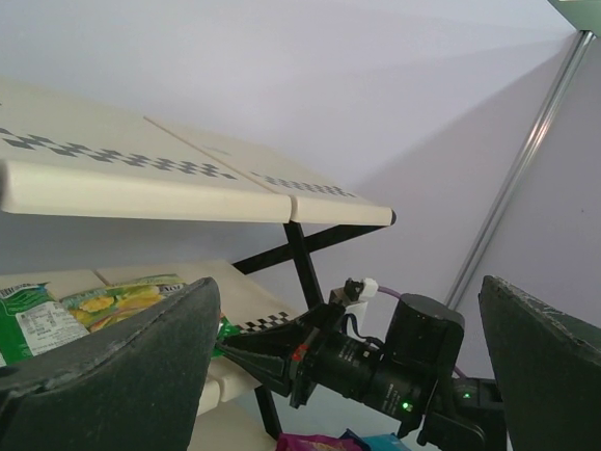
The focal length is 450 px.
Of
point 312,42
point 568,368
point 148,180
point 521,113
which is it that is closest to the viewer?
point 568,368

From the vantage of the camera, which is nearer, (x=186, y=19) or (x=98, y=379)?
(x=98, y=379)

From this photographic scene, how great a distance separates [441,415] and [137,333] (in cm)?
35.9

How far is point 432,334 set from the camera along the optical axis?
402mm

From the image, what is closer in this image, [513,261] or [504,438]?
[504,438]

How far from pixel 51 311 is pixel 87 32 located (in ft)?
1.210

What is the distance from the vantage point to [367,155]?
0.860m

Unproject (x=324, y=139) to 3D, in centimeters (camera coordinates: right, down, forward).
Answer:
(4.5, -15.3, 80.7)

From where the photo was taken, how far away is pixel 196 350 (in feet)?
0.428

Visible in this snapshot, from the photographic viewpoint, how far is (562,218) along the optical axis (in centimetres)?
93.7

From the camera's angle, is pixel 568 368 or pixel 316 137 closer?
pixel 568 368

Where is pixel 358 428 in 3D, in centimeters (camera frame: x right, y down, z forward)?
(11.3, 39.1, 84.3)

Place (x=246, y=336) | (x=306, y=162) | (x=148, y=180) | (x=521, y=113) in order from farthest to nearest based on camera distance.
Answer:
1. (x=521, y=113)
2. (x=306, y=162)
3. (x=246, y=336)
4. (x=148, y=180)

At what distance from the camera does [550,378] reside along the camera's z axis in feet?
0.293

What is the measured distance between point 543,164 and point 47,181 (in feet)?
3.470

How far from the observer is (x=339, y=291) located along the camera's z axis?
531mm

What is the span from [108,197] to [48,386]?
0.212m

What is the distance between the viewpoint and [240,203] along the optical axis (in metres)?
0.347

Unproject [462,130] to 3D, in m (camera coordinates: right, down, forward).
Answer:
(0.355, -0.208, 0.945)

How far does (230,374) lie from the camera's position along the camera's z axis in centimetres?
47.8

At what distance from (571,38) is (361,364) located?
3.259 ft

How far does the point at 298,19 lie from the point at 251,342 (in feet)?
1.662

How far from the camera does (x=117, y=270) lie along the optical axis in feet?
1.975
